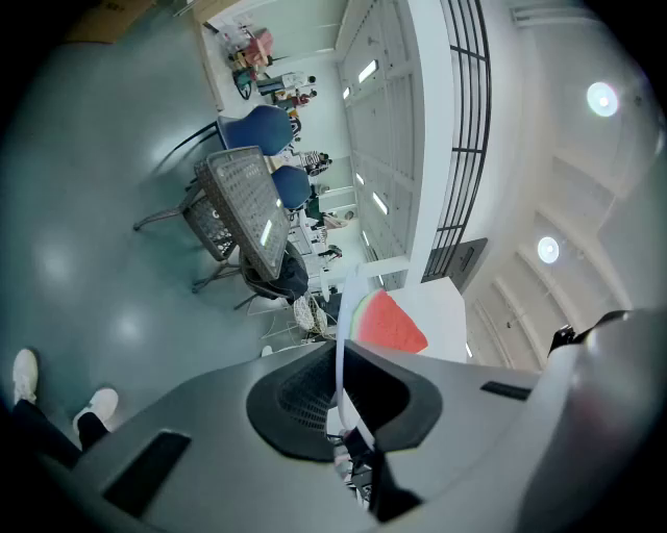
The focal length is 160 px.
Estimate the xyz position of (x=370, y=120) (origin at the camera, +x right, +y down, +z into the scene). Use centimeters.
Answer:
(99.3, -412.9, 352.8)

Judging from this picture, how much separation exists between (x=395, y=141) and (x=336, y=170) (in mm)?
4445

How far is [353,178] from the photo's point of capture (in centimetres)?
701.7

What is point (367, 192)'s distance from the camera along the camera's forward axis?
613.7 centimetres

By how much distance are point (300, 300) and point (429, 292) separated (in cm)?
344.2

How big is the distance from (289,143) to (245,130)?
408 mm

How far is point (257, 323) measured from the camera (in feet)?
4.98

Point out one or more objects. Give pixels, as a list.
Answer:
- plate (339, 336)
- watermelon slice (388, 323)

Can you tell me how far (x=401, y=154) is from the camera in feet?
8.95

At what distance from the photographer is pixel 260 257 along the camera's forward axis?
0.69 metres

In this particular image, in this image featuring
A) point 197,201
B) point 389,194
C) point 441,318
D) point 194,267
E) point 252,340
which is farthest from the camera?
point 389,194

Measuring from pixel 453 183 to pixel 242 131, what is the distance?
311.4 cm

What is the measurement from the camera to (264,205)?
85.1cm

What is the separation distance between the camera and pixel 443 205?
98.99 inches

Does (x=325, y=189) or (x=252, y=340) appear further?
(x=325, y=189)

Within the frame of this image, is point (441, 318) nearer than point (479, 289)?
Yes

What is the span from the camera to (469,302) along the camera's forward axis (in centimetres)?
525.4

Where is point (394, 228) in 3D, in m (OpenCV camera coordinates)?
(1.709, -1.029, 4.376)
